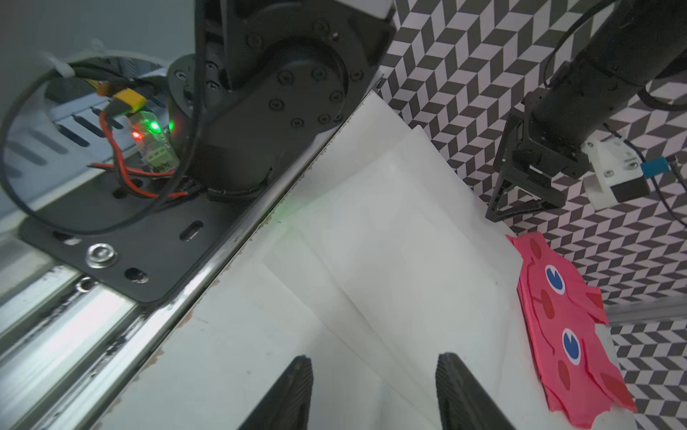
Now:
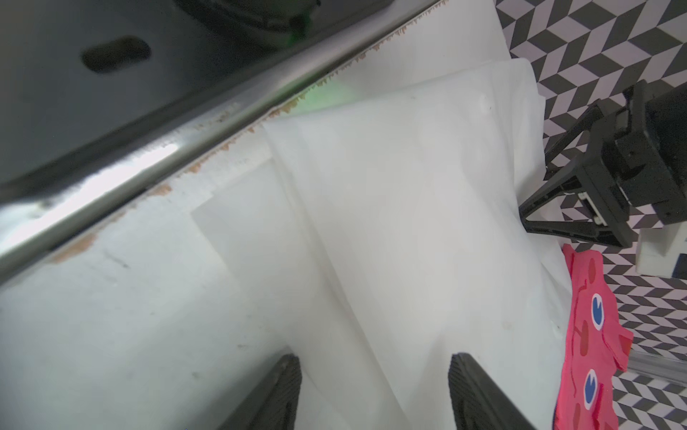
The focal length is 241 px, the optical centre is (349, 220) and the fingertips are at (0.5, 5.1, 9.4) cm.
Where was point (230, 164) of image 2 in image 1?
[262, 242]
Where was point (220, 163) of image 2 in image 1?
[253, 245]
